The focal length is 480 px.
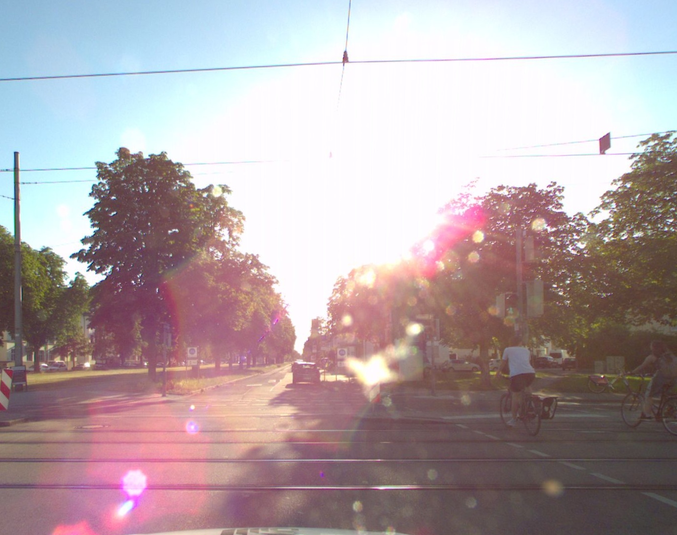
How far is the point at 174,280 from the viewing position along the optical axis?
24220mm

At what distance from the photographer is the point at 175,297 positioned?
24.0 m

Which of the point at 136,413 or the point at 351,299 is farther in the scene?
the point at 351,299

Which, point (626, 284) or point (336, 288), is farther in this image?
point (336, 288)

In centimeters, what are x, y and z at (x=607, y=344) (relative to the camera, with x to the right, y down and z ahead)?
(2263, 693, 4598)

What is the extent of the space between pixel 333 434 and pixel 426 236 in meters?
17.7

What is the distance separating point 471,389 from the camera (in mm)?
22149

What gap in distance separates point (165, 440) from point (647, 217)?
24.0m

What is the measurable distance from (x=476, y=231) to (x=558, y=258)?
3599 millimetres

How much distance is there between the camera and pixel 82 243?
24.7 m

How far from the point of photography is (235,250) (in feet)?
125

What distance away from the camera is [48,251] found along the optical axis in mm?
56442

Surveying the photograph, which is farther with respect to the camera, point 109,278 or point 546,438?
point 109,278

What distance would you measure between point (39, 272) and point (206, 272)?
34.9 meters

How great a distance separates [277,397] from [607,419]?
11383 millimetres

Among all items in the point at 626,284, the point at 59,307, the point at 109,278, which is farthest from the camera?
the point at 59,307

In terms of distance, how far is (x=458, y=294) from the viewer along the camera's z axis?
22093 millimetres

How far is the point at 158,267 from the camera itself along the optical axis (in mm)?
26107

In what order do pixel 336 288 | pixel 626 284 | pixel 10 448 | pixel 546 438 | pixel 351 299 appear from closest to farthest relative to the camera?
1. pixel 10 448
2. pixel 546 438
3. pixel 626 284
4. pixel 351 299
5. pixel 336 288

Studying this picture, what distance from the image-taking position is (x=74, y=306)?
52796 millimetres

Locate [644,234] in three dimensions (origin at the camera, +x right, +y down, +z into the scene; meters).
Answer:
(14.64, -1.33, 27.38)

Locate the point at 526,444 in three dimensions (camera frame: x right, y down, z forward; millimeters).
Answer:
(3042, 2924, 8333)

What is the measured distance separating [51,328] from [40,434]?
5236 cm
